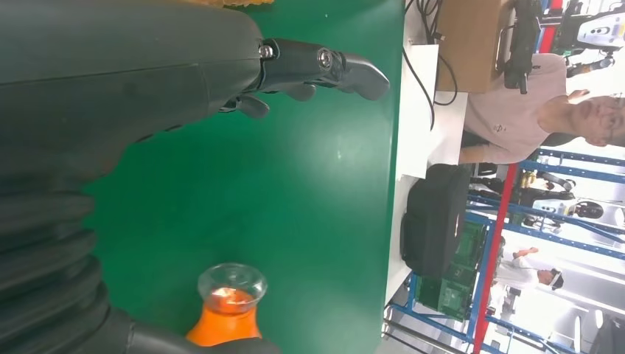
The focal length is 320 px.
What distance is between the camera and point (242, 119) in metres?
0.306

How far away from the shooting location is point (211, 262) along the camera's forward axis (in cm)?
30.4

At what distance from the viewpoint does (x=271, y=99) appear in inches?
13.05
